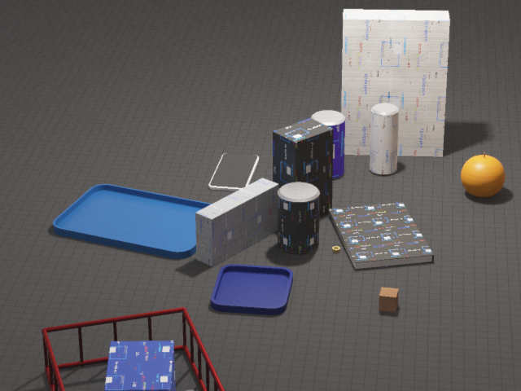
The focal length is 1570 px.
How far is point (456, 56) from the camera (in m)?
3.604
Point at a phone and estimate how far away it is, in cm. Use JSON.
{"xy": [234, 172], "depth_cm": 305.2}
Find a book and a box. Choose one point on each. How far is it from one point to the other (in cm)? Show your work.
Book: at (379, 235), depth ≈ 280.3 cm
Box: at (236, 221), depth ≈ 275.0 cm
Difference across the image ≈ 25.6 cm
Depth difference = 280.3 - 275.0 = 5.3 cm
Distance = sqrt(difference across the image^2 + depth difference^2) = sqrt(25.6^2 + 5.3^2) = 26.1 cm
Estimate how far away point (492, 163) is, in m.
2.934
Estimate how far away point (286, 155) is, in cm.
282.0
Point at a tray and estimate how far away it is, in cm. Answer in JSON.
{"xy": [133, 221], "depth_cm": 288.3}
